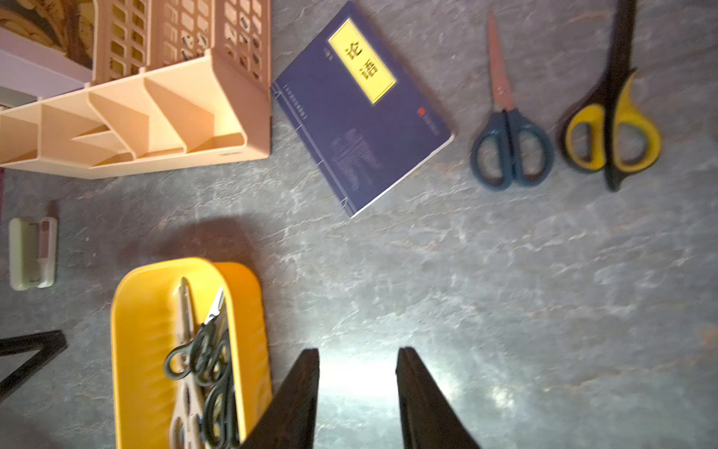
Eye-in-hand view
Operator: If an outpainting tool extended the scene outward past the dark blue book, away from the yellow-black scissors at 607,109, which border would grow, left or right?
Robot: left
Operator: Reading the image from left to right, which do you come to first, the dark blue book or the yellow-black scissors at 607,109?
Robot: the dark blue book
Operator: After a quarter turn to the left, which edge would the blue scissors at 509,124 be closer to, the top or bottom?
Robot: top
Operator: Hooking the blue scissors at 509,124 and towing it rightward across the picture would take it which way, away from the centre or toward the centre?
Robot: away from the centre
